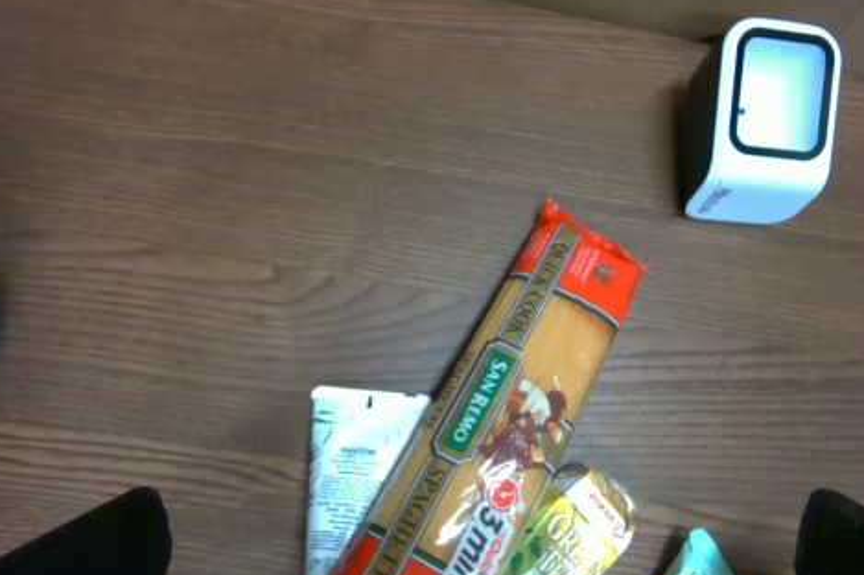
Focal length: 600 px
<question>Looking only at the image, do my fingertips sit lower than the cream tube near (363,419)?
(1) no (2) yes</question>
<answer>(2)</answer>
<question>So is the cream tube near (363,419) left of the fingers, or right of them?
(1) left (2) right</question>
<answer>(1)</answer>
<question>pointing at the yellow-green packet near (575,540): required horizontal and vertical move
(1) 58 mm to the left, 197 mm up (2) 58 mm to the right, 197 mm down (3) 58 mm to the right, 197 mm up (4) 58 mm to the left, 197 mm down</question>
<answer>(2)</answer>
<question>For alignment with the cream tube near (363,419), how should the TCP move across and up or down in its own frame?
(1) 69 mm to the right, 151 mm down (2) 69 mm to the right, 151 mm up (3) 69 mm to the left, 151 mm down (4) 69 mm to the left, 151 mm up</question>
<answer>(3)</answer>
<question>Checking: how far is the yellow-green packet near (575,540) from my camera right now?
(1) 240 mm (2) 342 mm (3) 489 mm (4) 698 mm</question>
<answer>(2)</answer>
